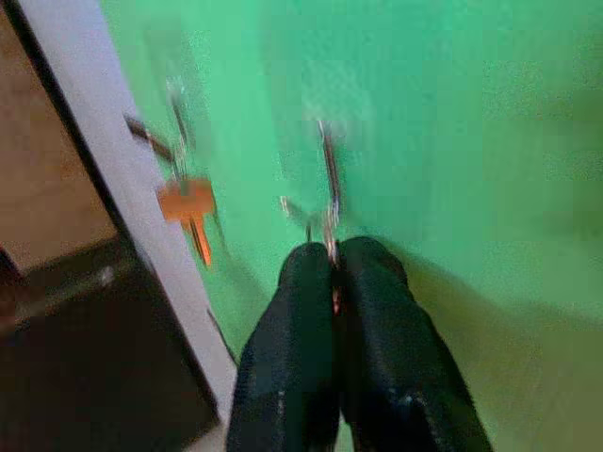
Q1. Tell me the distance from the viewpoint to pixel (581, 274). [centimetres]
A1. 6.1cm from the camera.

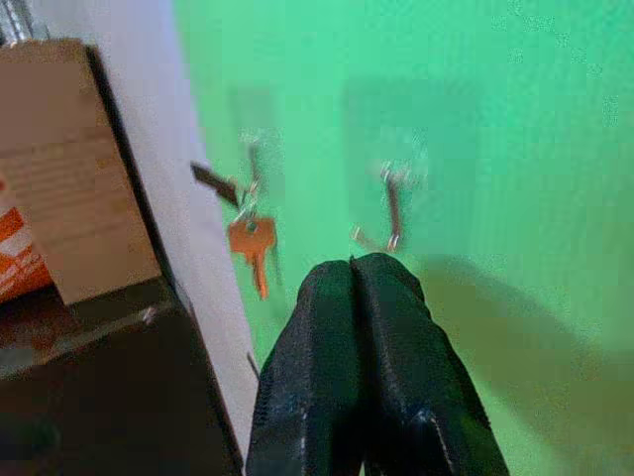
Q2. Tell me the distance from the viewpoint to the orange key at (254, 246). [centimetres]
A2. 21.4cm from the camera.

